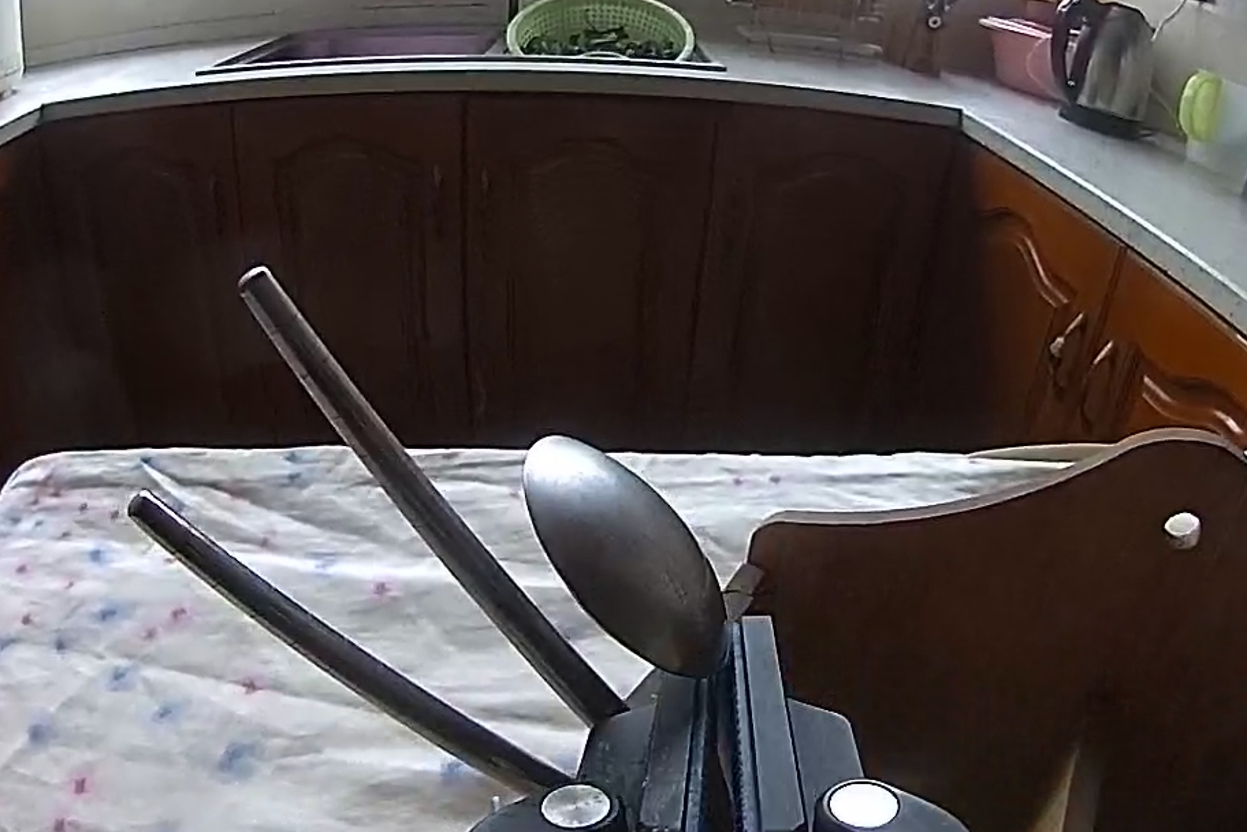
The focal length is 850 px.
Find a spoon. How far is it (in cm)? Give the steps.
Position in the image: (629, 553)
Edges: (534, 446), (716, 665)
Apparent size = √((716 - 534)² + (665 - 446)²) = 285 px
Physical size ≈ 3.6 cm
Distance from the camera = focal length · physical size / apparent size = 850 · 3.6 / 285 = 10.7 cm
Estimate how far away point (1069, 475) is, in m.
0.131
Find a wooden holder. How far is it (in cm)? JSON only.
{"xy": [1039, 626], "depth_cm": 14.0}
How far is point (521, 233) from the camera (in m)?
1.179
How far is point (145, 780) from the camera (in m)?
0.221
